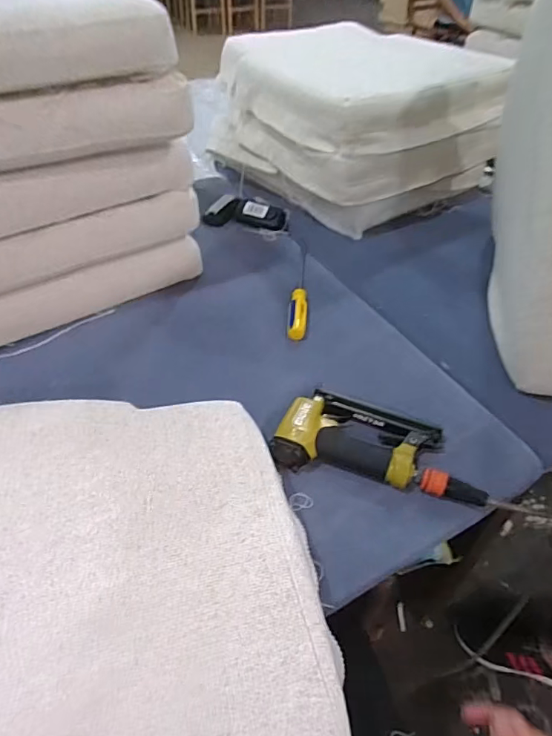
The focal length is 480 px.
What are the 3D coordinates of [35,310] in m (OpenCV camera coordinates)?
(-0.386, -0.092, 0.776)

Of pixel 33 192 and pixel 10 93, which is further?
pixel 33 192

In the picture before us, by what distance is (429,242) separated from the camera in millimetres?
994

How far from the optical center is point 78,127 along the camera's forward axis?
62.5cm

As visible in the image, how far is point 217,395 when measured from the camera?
0.701 meters

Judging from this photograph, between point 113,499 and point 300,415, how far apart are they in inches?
9.95

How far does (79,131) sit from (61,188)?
8.2cm

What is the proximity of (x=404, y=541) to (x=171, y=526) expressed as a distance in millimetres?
269

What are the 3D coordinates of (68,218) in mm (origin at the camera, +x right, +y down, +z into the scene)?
(-300, -216, 702)

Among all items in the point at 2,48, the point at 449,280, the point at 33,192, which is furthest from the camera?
the point at 449,280

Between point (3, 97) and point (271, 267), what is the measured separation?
49.0cm

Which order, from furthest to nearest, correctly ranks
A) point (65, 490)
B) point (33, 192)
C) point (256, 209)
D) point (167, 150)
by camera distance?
point (256, 209), point (167, 150), point (33, 192), point (65, 490)

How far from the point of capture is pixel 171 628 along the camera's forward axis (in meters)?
0.405

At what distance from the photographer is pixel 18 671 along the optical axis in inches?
14.84

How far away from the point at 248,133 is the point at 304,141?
0.249 m

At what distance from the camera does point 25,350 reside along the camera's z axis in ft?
2.520

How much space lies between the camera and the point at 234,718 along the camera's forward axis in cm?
36.4

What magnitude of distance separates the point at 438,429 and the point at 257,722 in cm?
39.7

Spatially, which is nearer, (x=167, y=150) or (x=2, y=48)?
(x=2, y=48)

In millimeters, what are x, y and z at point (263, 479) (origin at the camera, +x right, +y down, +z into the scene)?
(-14, 116, 505)

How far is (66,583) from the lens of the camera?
0.423 metres

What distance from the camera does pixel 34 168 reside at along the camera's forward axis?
2.062ft

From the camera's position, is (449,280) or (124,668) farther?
(449,280)
